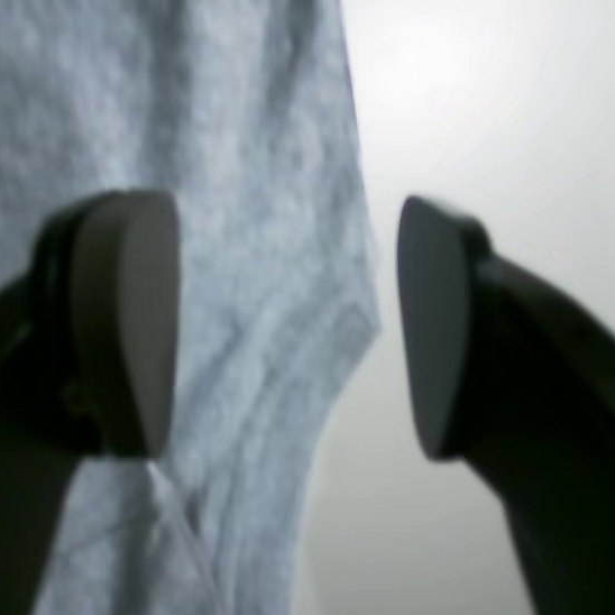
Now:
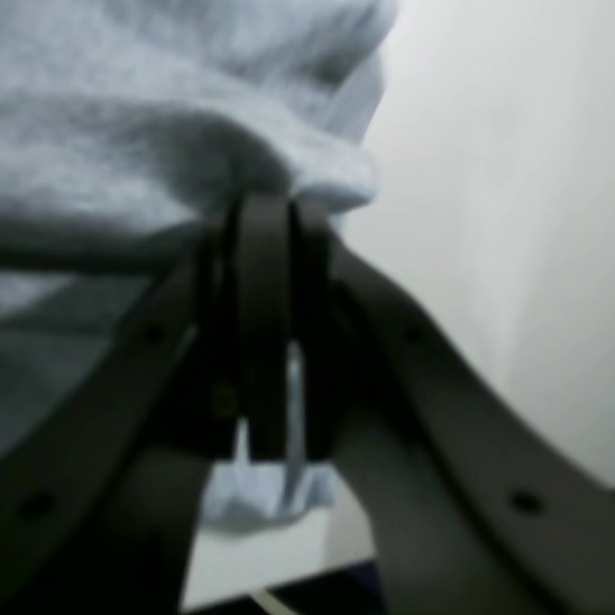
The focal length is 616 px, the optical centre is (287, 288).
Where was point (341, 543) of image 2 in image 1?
out of view
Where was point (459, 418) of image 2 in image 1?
on the gripper
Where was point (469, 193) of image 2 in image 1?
hidden
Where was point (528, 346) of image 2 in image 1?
out of view
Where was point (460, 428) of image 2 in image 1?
on the gripper
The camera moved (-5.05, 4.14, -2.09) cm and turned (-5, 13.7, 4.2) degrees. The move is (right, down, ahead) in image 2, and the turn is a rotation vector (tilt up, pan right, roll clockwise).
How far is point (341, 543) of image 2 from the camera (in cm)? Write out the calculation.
Same point in image 1: out of view, so can't triangulate
Depth ≈ 28.3 cm
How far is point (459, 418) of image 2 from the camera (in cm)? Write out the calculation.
Same point in image 1: it moves with the camera, so can't triangulate
Depth ≈ 6.8 cm
